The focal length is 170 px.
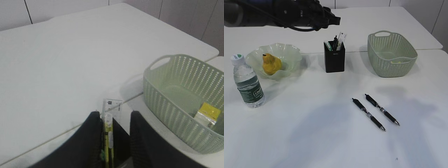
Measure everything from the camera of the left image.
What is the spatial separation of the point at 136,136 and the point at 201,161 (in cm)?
30.2

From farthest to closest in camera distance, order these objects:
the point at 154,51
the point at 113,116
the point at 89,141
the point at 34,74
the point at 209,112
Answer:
the point at 154,51, the point at 34,74, the point at 209,112, the point at 113,116, the point at 89,141

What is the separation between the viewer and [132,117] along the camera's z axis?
0.355ft

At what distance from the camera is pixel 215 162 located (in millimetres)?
321

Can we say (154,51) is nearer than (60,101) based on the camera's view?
No

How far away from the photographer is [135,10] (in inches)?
34.65

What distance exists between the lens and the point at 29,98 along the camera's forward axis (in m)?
0.438

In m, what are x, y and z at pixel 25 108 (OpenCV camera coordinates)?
(-0.207, 0.073, 0.415)

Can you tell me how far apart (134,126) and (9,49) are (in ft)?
2.088

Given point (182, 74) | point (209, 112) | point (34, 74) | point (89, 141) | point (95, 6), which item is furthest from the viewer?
point (95, 6)

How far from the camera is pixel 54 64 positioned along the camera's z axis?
21.36 inches

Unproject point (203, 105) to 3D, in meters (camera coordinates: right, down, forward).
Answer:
(0.217, 0.064, 0.413)

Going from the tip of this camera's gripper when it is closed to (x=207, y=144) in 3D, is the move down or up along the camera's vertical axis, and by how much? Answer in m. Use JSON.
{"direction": "down", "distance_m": 0.082}

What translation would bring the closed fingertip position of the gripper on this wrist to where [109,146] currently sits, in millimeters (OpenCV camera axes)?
(-6, 76, 153)

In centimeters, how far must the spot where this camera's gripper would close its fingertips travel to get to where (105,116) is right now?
14.8

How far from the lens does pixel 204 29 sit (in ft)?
5.197

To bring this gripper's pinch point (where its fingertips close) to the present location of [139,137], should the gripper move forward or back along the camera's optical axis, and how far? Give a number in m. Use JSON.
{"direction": "back", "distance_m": 0.031}

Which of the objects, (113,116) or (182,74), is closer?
(113,116)

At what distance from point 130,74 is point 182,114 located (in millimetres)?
227

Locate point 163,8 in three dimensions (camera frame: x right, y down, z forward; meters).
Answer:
(0.336, -0.461, 1.144)

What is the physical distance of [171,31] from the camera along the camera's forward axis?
0.709m

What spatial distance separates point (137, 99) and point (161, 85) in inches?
2.92

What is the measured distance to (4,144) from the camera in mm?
348

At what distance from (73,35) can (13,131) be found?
42.7 cm

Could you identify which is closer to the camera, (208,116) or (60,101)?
(208,116)

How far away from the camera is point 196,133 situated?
0.971ft

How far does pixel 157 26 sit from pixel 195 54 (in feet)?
0.743
